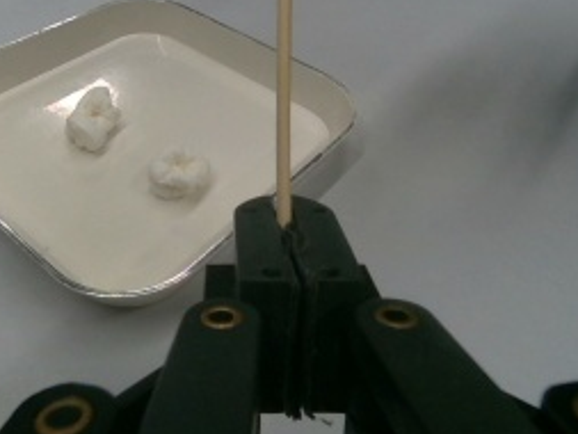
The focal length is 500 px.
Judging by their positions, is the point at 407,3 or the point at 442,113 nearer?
the point at 442,113

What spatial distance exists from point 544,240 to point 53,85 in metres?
0.23

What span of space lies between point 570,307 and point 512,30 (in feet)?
0.68

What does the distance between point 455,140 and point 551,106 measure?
6.8 centimetres

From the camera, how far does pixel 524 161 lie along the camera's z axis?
24.1 centimetres

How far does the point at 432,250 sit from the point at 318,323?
131mm

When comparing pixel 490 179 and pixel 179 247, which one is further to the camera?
pixel 490 179

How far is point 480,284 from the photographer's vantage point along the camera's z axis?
0.623ft

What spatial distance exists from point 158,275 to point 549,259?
0.15 metres

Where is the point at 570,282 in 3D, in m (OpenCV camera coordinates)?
(0.103, 0.024, 0.197)

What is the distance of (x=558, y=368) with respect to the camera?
0.563 feet

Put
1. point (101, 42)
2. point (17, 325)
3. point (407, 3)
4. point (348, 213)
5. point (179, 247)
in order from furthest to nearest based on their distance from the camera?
1. point (407, 3)
2. point (101, 42)
3. point (348, 213)
4. point (179, 247)
5. point (17, 325)

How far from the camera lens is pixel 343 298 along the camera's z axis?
76mm

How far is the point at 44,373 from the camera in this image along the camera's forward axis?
142mm

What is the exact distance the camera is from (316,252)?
84 millimetres

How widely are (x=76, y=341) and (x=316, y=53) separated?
0.20 metres

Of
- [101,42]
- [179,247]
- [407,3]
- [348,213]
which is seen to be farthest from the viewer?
[407,3]

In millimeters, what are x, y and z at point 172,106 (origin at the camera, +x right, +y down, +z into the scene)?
(-55, -52, 229)

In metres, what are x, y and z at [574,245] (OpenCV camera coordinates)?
(0.111, 0.011, 0.209)

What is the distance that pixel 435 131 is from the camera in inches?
9.71

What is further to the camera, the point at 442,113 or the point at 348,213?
the point at 442,113

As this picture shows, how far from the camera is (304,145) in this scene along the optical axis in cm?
22.4

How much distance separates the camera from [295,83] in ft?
0.79
